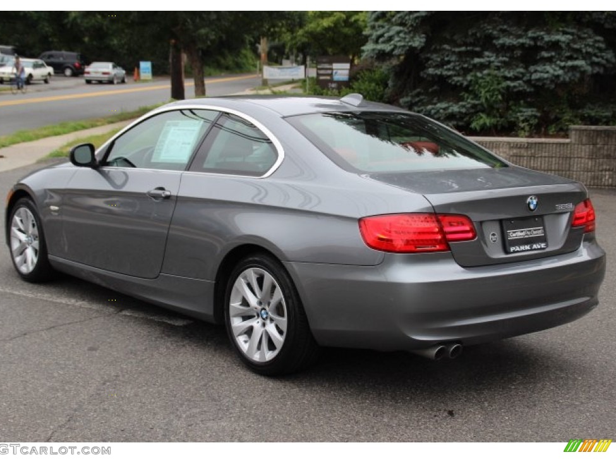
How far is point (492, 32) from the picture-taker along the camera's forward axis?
13.9 meters

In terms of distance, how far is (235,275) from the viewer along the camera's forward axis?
4700 mm

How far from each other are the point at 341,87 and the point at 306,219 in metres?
16.2

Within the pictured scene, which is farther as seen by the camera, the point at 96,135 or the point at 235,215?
the point at 96,135

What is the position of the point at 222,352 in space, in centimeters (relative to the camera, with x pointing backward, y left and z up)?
(-511, 52, -73)

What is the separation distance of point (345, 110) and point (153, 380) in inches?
78.5

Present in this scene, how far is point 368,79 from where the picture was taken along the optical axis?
17783 mm

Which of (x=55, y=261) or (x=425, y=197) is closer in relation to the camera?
(x=425, y=197)

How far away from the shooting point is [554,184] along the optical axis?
453cm

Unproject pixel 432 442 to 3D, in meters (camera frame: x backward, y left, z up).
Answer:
(-3.80, -0.56, -0.95)

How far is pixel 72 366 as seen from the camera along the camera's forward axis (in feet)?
15.7

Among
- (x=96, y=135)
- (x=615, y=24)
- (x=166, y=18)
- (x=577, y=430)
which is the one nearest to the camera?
(x=577, y=430)

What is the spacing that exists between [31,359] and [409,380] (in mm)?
2184

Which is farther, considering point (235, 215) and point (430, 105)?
point (430, 105)

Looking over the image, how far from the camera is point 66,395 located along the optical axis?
14.2ft

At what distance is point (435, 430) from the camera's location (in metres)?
3.94

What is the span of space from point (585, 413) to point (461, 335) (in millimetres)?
744

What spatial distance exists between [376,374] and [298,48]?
59.3m

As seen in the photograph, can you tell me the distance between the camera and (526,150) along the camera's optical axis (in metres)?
12.8

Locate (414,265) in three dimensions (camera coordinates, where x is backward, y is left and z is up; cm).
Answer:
(-400, -50, -16)

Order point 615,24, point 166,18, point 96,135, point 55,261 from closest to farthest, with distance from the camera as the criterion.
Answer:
point 55,261 → point 615,24 → point 96,135 → point 166,18

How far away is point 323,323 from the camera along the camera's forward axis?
4241 millimetres

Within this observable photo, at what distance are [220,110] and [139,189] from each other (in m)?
0.74
